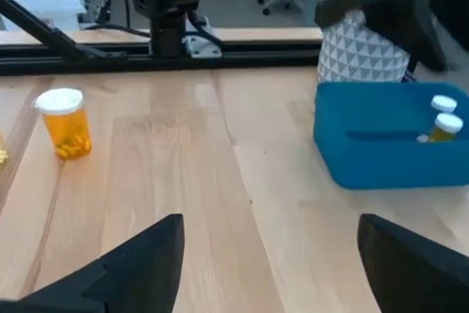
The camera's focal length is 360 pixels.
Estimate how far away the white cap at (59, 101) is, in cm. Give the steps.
Actual size ≈ 4.6 cm
Endpoints: (35, 101), (82, 101)
Apparent size = 82 − 35 = 47 px
Depth = focal length × actual size ÷ apparent size = 360 × 4.6 ÷ 47 = 35.2 cm
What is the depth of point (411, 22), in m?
0.276
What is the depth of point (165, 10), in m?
0.511
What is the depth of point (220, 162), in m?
0.403
